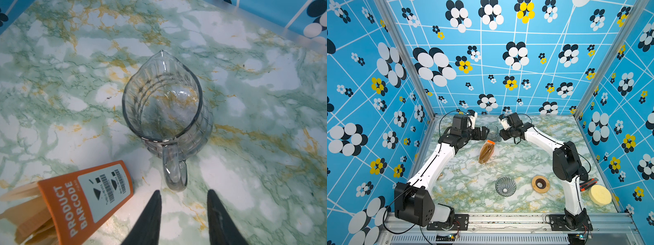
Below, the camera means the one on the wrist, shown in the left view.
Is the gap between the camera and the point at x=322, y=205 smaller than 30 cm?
Yes.
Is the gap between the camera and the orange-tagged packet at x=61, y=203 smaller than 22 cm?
Yes.
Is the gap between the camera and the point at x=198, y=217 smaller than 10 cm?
No.
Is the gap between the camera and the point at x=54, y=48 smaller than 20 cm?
No.
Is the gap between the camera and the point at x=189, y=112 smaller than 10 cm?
No.
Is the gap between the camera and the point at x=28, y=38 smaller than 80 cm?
Yes.
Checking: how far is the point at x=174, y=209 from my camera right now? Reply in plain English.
From the lens, the point at x=174, y=209 is about 19.3 cm away.
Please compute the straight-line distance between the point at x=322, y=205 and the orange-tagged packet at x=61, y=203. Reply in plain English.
The Euclidean distance from the point at x=322, y=205 to the orange-tagged packet at x=61, y=203 measures 28.2 cm.
